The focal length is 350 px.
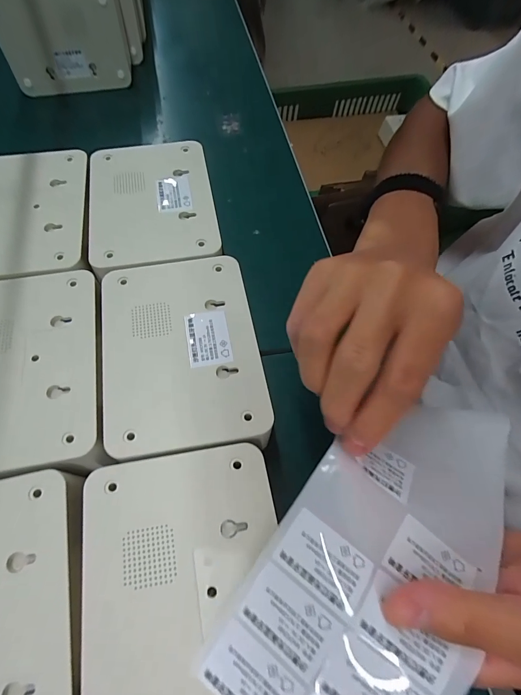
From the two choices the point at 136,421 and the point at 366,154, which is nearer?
the point at 136,421

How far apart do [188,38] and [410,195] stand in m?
0.560

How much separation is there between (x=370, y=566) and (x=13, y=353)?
0.243 metres

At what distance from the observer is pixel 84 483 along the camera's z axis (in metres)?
0.185

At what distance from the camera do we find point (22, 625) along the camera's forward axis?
15.2cm

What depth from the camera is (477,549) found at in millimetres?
183

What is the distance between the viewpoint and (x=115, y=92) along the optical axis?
435 mm

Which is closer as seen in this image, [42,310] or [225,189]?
[42,310]

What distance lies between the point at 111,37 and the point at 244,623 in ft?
1.859

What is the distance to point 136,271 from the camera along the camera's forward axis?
254 millimetres

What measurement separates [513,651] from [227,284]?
23.8cm

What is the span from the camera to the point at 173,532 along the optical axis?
0.584 ft

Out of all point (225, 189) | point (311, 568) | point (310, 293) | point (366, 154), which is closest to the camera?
point (311, 568)

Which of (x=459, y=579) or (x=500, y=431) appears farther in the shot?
(x=500, y=431)

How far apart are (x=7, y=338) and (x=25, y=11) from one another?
38.6 centimetres

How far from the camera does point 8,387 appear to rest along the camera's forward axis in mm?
204

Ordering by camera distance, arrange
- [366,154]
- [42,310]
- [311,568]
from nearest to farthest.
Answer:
[311,568] < [42,310] < [366,154]

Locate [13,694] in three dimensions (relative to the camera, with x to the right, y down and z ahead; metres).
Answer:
(-0.112, 0.157, 0.140)

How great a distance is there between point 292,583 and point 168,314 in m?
0.175

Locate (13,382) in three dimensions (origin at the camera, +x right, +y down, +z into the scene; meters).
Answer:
(-0.159, 0.023, 0.206)

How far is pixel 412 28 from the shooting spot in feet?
6.478

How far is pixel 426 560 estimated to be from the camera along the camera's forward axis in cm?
17.4

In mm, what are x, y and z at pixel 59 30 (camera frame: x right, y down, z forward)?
(-228, -353, 379)
